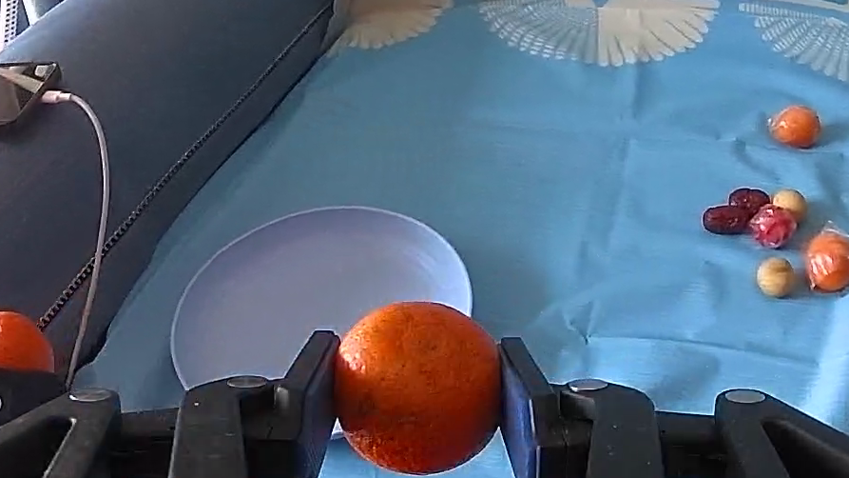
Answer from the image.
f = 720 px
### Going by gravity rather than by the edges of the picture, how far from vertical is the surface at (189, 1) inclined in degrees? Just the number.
45

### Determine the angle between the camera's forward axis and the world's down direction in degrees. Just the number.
47

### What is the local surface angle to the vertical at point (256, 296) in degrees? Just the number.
78

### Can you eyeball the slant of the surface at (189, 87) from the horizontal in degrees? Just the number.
79

